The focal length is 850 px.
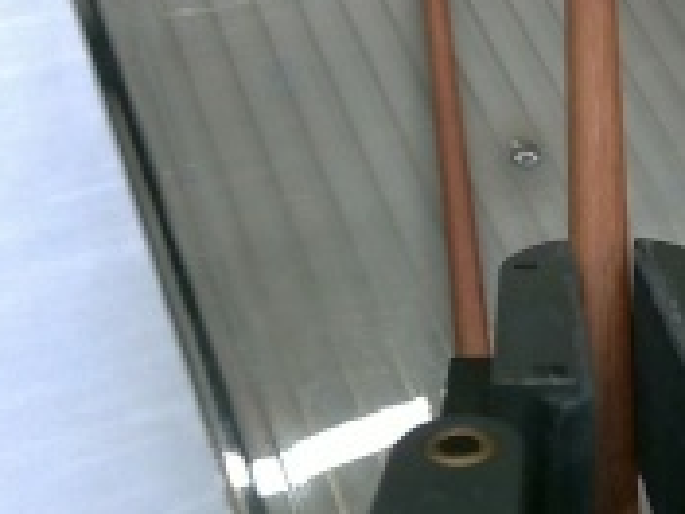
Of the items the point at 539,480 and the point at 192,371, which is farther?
the point at 192,371

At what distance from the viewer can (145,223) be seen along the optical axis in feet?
0.630

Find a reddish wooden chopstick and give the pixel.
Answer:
[597, 79]

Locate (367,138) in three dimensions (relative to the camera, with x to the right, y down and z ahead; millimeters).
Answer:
(7, -28, 204)

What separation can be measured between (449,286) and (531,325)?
10.2 centimetres

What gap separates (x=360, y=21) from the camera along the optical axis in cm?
21.9

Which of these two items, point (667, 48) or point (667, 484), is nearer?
point (667, 484)

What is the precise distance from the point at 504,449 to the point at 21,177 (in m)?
0.157

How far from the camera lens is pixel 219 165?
7.91 inches

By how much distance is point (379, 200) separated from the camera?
0.196m

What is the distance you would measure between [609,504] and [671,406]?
14mm

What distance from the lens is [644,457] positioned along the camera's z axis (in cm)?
8.5

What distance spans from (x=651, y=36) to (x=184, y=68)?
118mm

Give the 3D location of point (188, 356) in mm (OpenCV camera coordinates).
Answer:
(-29, 20, 178)

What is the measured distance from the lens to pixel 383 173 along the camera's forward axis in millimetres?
199

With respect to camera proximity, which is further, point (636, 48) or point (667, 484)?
point (636, 48)

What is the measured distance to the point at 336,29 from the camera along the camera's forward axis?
0.715 feet

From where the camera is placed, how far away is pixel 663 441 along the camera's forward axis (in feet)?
0.258
